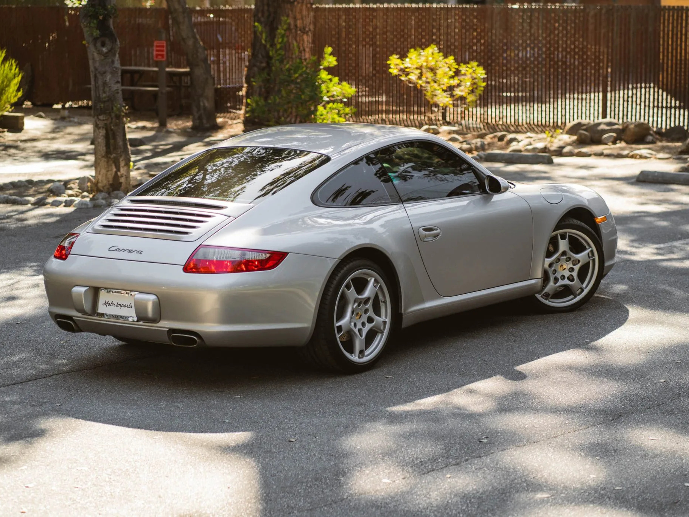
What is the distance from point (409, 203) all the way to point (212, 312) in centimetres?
163

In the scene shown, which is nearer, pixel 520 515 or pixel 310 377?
pixel 520 515

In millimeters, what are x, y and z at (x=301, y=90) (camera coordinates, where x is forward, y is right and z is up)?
(14667, -596, 2317)

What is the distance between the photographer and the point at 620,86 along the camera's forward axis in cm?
2203

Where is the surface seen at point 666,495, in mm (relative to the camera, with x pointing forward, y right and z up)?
(4331, 1308, -964)

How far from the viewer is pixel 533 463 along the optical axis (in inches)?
185

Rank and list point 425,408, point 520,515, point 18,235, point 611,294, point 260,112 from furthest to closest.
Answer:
point 260,112
point 18,235
point 611,294
point 425,408
point 520,515

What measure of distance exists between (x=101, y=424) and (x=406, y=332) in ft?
8.64

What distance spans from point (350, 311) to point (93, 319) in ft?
4.70

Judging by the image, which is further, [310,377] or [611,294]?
[611,294]

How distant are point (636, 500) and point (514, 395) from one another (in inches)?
58.6

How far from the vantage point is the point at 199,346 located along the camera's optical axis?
5.75m

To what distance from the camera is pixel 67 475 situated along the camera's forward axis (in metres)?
4.56

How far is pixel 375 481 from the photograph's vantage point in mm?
4497

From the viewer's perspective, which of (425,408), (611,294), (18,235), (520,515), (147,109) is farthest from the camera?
(147,109)

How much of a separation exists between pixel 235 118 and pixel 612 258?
17.4 m

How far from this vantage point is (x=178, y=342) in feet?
18.5

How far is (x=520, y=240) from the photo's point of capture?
23.4 ft

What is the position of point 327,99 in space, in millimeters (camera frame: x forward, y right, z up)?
(15022, -246, 2245)

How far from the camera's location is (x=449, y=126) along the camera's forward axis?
22.4m

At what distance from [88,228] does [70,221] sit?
6.03m

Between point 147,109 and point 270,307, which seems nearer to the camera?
point 270,307

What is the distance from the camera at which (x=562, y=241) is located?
7541 mm
